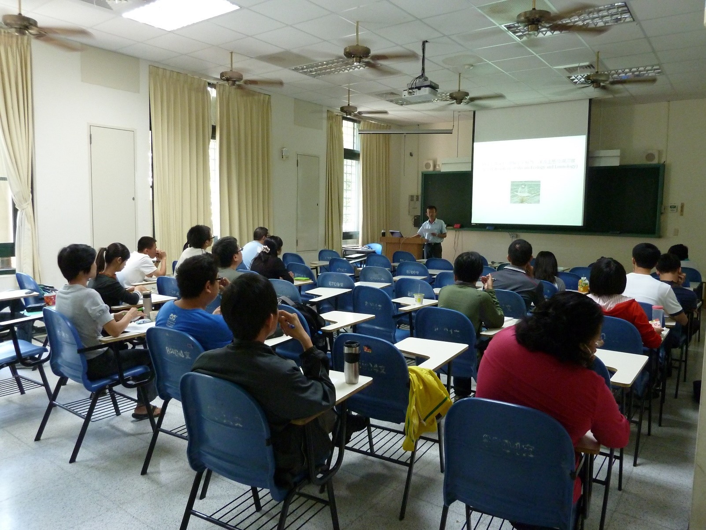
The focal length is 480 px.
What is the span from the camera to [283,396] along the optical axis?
1.72m

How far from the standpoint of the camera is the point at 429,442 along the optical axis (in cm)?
308

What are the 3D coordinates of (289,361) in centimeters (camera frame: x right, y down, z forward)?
(-24, 36, 181)

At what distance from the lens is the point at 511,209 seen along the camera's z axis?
9273mm

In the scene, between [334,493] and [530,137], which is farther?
[530,137]

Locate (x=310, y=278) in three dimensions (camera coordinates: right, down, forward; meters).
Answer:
(-0.53, 0.17, 5.96)

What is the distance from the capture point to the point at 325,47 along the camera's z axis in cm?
610

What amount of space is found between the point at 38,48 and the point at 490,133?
7333 millimetres

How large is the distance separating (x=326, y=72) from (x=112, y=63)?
111 inches

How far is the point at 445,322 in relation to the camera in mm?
3270

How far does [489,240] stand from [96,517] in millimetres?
9165

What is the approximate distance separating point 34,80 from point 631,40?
22.7 feet

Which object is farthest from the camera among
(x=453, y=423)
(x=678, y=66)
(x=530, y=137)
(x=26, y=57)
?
(x=530, y=137)

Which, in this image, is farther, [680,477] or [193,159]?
[193,159]

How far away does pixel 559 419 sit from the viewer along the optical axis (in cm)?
164

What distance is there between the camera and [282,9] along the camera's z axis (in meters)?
4.96

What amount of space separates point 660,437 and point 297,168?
7.14m

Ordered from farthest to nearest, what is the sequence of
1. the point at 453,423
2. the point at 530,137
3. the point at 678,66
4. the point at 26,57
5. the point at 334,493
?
the point at 530,137 → the point at 678,66 → the point at 26,57 → the point at 334,493 → the point at 453,423

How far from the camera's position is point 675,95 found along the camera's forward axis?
26.7 ft

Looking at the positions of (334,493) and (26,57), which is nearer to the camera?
(334,493)

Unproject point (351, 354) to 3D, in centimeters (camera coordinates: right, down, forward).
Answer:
(-1, 39, 214)

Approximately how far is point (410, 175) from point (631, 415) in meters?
9.33

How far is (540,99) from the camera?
8.59 m
